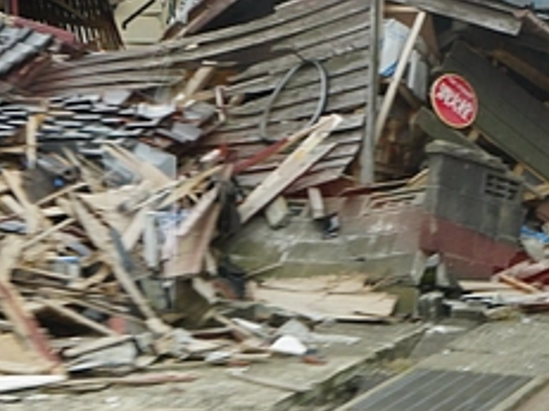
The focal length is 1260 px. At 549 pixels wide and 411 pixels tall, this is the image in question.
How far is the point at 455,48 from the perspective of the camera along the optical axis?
38.2 feet

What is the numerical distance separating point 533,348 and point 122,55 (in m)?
5.25

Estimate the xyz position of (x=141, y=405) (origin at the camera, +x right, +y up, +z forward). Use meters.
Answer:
(-0.77, -1.15, 7.31)

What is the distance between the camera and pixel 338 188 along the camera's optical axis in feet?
34.9

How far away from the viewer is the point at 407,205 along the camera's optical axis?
10496mm

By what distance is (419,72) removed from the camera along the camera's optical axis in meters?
11.2

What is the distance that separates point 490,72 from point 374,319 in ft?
10.7

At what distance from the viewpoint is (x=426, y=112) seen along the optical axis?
11203 millimetres

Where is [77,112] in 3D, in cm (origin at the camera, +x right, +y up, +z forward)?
(-181, 85, 1149)

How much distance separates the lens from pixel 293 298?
397 inches

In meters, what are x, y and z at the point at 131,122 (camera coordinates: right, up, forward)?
(-1.28, 0.75, 11.26)

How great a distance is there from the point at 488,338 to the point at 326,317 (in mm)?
1181

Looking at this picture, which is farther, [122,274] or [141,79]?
[141,79]

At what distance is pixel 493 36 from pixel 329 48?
5.60 ft

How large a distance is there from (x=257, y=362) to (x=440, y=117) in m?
3.78

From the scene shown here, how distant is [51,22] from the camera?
16.6 metres

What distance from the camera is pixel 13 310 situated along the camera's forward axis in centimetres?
824

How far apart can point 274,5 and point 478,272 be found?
3.69m

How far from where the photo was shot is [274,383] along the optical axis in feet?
25.7
